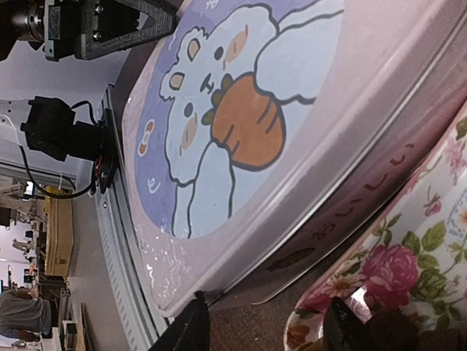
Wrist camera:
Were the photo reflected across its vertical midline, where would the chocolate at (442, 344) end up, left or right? left
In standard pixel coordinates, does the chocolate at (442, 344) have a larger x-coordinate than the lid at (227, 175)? yes
